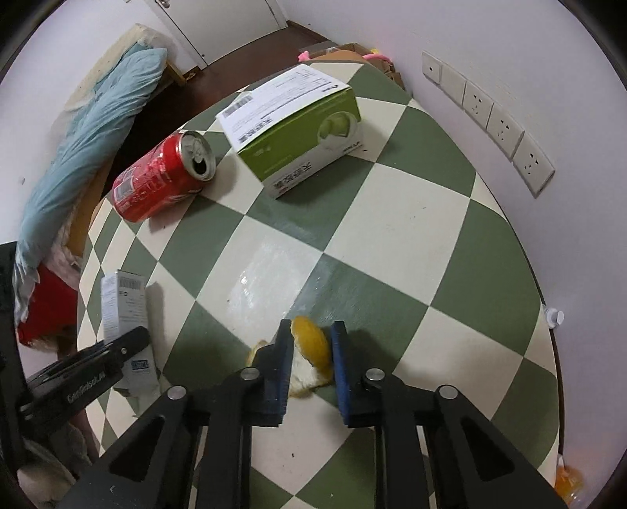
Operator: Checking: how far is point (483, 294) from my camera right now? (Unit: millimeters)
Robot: Maybe 119 millimeters.
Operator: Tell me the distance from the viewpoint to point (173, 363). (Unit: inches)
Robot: Point (173, 363) sits about 6.7 inches away.
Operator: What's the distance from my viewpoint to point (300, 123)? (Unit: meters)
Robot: 0.131 meters from the camera.
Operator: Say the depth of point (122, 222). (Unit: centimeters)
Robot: I'd estimate 26.5 centimeters.
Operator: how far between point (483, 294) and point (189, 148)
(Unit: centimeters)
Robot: Around 25.7 centimeters, point to point.
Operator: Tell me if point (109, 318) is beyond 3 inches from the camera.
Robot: yep
